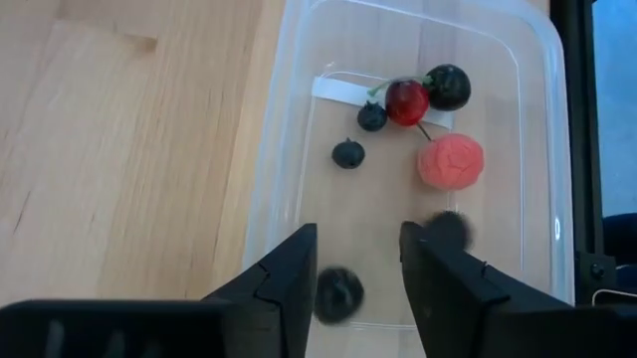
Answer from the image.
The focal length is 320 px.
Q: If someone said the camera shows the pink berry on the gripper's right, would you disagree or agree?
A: agree
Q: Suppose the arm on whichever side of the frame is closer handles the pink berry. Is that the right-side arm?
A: yes
